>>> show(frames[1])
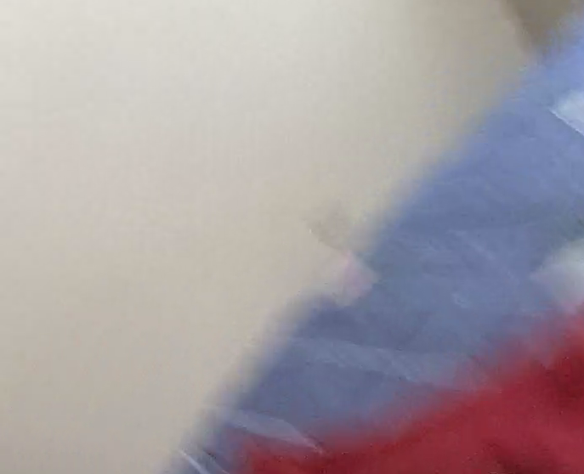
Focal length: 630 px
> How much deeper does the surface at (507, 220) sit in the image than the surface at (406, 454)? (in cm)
by 19.1 centimetres
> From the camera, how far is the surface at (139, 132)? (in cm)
The depth is 125.7 centimetres.
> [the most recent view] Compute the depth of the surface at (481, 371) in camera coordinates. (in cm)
Roughly 34.8 centimetres.
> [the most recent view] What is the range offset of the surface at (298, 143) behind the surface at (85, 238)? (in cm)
Just about 24.9 centimetres.
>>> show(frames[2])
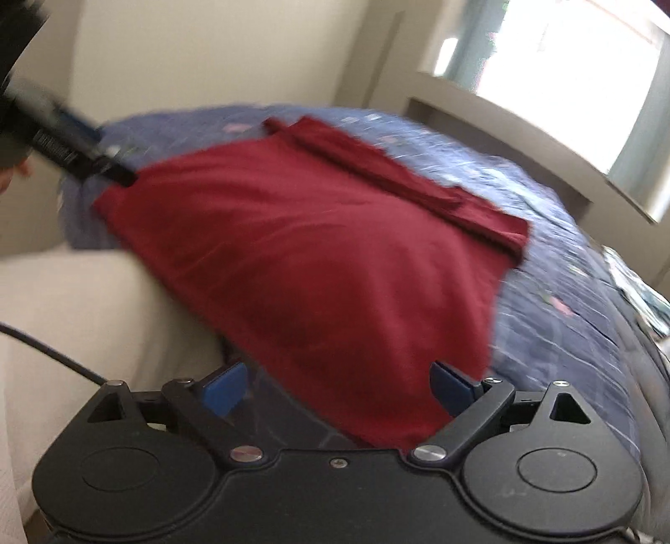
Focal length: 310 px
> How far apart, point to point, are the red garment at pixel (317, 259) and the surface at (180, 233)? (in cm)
Around 12.4 centimetres.
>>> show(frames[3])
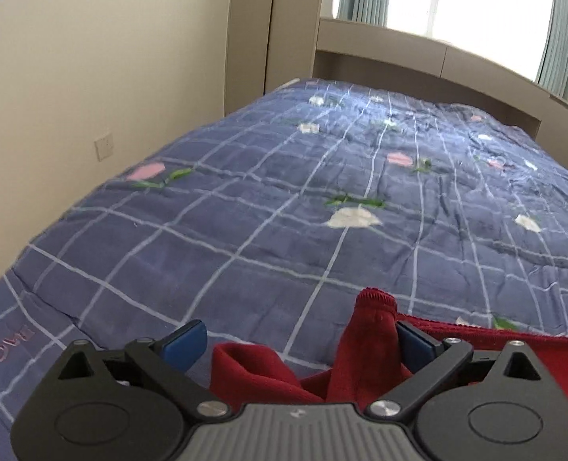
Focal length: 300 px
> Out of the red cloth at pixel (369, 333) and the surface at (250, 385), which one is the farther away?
I think the red cloth at pixel (369, 333).
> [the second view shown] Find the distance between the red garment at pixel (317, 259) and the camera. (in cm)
24.4 centimetres.
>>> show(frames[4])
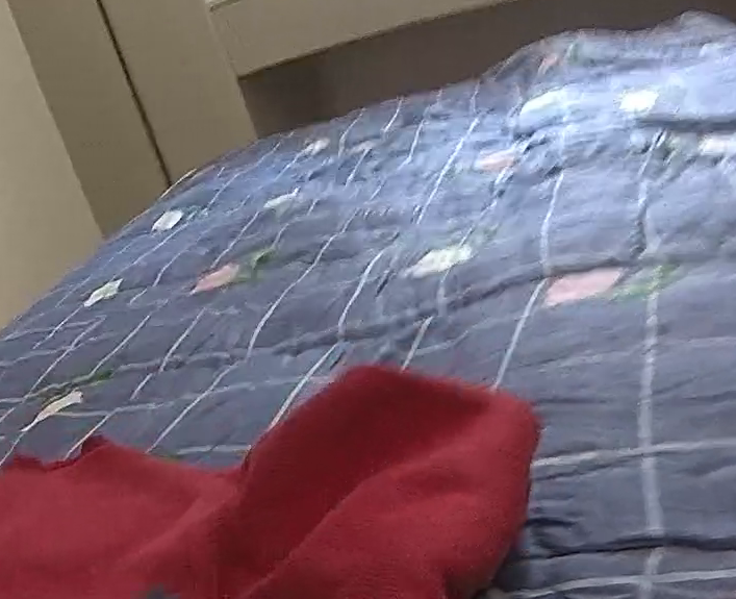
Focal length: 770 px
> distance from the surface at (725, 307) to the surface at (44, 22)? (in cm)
They're about 202.0 centimetres apart.
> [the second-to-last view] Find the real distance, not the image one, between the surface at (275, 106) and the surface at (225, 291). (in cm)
Roughly 51.6 centimetres.
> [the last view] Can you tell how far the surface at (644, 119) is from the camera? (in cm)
70.4 centimetres or so.
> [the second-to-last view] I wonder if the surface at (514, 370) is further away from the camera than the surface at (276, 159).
No.
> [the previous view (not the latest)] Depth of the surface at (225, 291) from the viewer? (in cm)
I'd say 19.1 centimetres.
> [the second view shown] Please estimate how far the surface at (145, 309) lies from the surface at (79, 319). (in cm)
Roughly 5.7 centimetres.
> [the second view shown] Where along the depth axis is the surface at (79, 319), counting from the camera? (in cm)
I'd estimate 16.4 centimetres.
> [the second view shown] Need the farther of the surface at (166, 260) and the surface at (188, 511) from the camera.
The surface at (166, 260) is the farther one.
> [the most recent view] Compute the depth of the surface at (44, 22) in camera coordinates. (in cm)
Depth: 189.7 centimetres.
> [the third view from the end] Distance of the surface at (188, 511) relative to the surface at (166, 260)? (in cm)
Around 23.7 centimetres.
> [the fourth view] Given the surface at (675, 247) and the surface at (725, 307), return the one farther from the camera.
The surface at (675, 247), I'd say.
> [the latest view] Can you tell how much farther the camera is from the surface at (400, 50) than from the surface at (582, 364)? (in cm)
It's 157.0 centimetres deeper.
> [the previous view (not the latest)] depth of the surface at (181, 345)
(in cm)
I'd say 10.9 centimetres.
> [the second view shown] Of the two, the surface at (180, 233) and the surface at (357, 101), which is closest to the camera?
The surface at (180, 233).
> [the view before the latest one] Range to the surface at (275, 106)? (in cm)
60.2 centimetres, roughly.
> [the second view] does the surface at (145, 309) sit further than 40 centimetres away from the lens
No.
